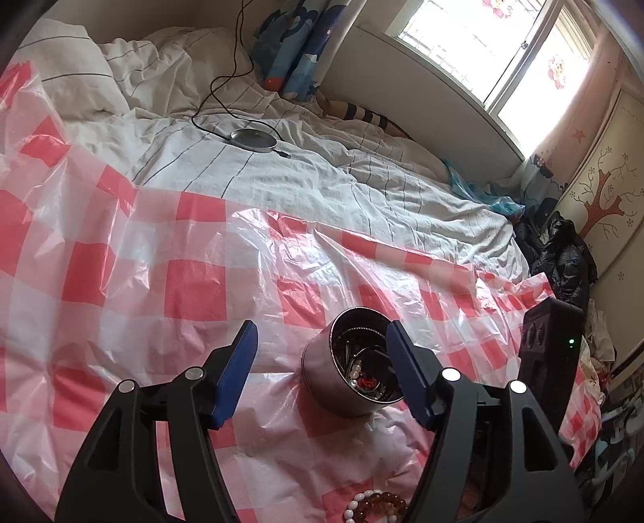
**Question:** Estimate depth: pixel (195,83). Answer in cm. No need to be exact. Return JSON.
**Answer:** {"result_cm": 44}

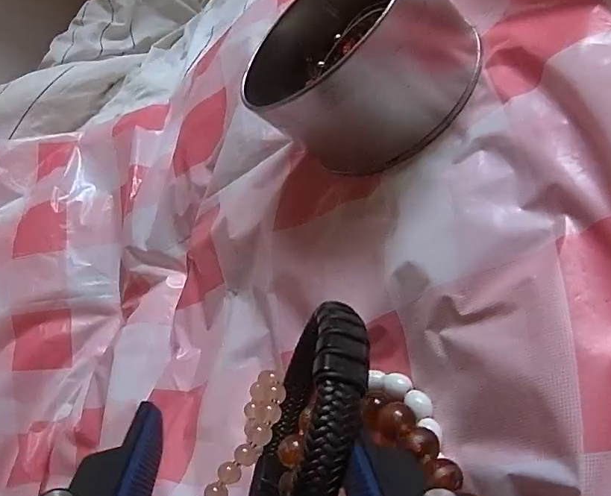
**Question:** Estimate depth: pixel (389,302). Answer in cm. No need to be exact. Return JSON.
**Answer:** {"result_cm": 15}

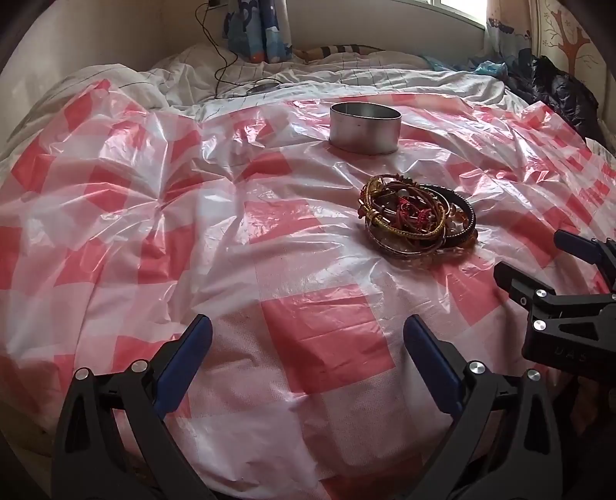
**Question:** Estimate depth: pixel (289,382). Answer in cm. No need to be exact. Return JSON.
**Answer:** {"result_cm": 10}

